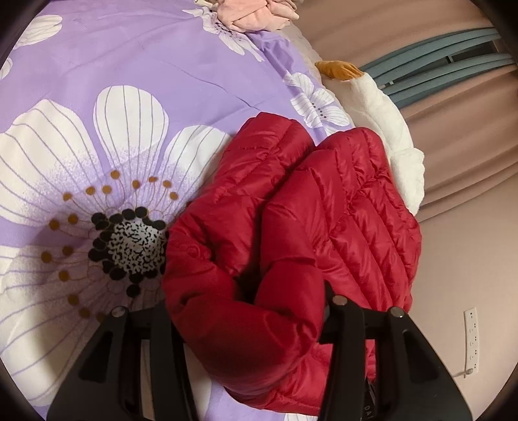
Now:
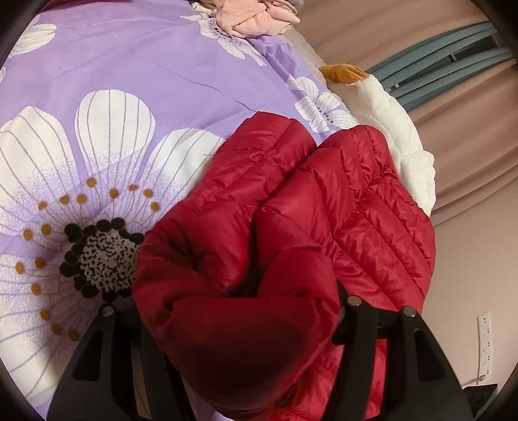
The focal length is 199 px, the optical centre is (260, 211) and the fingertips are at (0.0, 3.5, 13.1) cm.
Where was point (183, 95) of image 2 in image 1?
[191, 92]
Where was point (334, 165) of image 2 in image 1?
[330, 167]
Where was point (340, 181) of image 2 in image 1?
[334, 182]
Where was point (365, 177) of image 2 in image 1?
[359, 179]
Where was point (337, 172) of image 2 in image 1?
[332, 173]
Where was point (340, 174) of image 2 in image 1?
[335, 175]
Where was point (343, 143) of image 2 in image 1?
[338, 145]
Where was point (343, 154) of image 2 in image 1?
[338, 156]
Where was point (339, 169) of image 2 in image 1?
[333, 170]
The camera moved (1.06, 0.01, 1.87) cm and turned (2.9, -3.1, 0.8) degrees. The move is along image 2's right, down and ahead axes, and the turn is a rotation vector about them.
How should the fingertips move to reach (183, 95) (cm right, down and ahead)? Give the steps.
Match in image 1: (191, 92)
Lens distortion: too large to triangulate
Depth ~ 14.7 cm
Right of the camera ~ -6.9 cm
Down from the camera ~ -10.5 cm
From the fingertips = (right, down, depth) - fingertips = (-6.9, -10.5, 14.7) - (0.0, 3.5, 13.1) = (-6.9, -14.0, 1.6) cm
Between the fingers? no
